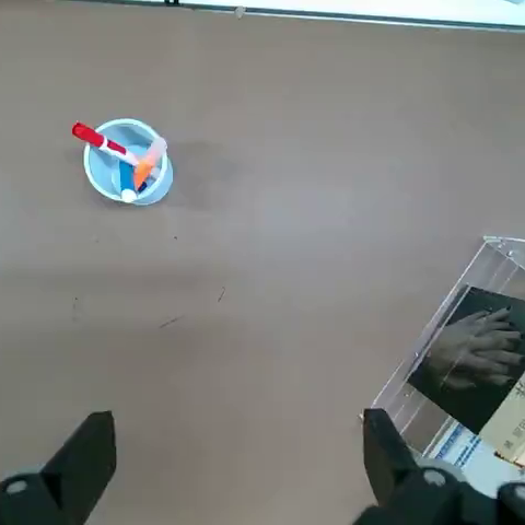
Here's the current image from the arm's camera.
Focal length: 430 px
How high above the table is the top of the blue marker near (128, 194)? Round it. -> 12 cm
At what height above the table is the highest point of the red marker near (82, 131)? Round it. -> 13 cm
